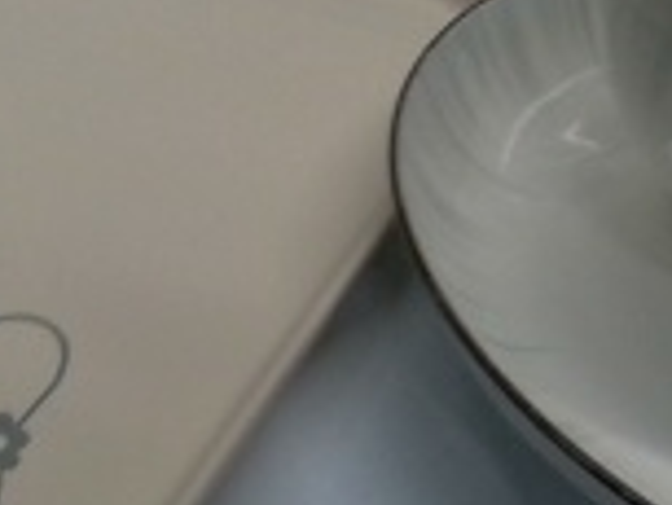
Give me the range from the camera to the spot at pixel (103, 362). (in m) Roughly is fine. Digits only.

0.18

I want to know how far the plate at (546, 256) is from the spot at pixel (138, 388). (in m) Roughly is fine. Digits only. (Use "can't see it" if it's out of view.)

0.09

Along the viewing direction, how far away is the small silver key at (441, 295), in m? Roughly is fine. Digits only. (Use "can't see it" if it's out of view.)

can't see it

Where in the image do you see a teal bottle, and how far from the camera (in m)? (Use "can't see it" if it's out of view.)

can't see it

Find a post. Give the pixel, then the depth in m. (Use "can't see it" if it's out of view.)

can't see it

